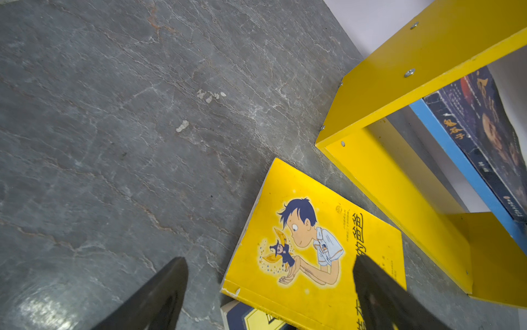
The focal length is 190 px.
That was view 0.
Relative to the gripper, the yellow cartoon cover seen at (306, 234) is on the right.
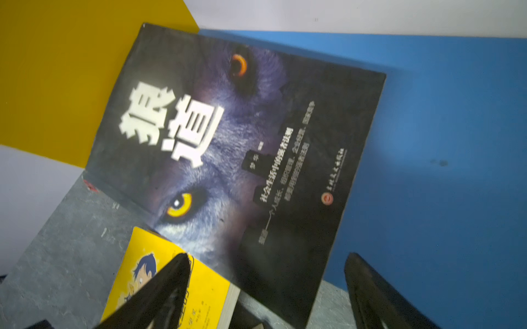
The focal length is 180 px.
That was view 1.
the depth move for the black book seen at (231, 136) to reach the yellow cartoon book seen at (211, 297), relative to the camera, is farther
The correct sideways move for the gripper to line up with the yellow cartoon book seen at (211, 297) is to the left.
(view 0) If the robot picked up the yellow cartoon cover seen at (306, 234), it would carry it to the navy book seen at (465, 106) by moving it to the right in the frame.
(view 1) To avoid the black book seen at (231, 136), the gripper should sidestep right.
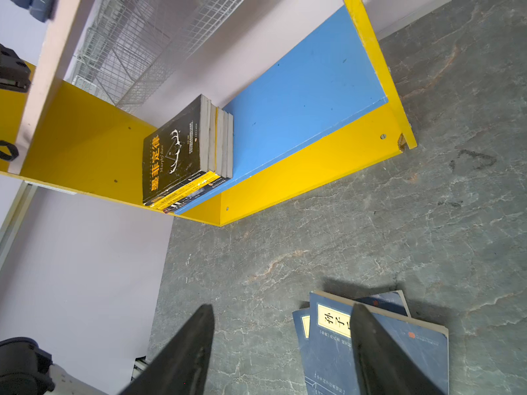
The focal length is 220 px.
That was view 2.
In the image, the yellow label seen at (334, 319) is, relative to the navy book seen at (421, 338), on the left.
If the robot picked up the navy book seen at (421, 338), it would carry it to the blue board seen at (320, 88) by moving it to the left in the frame.
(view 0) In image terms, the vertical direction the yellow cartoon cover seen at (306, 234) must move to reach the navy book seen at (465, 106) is up.
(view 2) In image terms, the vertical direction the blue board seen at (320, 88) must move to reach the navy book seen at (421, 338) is down.
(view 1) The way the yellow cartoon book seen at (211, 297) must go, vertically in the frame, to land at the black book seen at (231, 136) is up.
